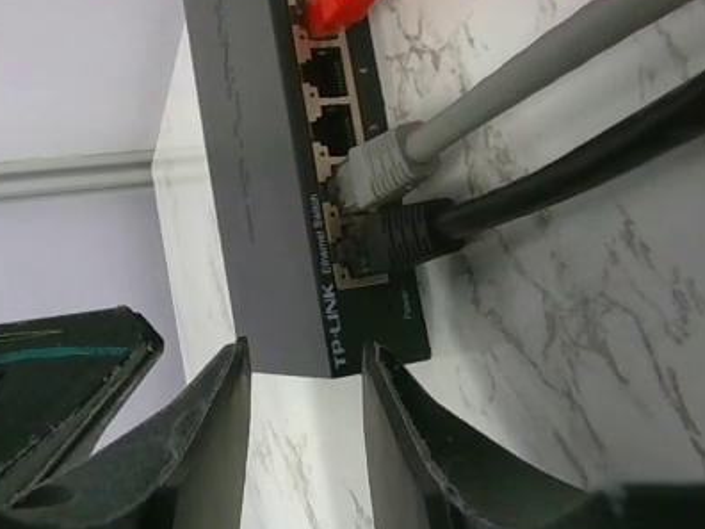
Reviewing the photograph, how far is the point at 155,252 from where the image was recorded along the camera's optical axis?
658 mm

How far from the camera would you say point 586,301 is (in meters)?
0.116

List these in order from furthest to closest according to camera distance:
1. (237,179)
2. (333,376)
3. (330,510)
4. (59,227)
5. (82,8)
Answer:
(59,227), (82,8), (330,510), (237,179), (333,376)

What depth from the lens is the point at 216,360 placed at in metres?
0.131

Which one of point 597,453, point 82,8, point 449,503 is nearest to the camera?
point 449,503

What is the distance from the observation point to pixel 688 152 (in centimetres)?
9.4

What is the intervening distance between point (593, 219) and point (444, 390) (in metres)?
0.067

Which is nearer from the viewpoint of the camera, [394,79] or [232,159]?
[394,79]

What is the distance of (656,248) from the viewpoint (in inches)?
3.97

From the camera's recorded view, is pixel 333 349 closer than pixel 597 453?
No

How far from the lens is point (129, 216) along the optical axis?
25.75 inches

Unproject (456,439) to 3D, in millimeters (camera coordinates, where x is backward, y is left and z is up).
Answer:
(-94, -14, -23)

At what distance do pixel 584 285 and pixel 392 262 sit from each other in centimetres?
4.4

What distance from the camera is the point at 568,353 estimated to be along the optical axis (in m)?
0.122

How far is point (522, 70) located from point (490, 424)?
0.078m

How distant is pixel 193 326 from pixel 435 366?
38.1 cm

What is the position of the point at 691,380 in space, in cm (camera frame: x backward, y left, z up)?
(-9.8, -4.7, -1.6)

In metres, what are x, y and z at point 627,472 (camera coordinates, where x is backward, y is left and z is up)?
(-0.113, -0.044, -0.033)

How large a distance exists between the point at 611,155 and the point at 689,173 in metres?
0.010

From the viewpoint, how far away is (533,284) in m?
0.129

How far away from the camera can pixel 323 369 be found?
0.165 m

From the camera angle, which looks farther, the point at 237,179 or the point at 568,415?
the point at 237,179

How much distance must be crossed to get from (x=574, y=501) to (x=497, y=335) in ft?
0.231
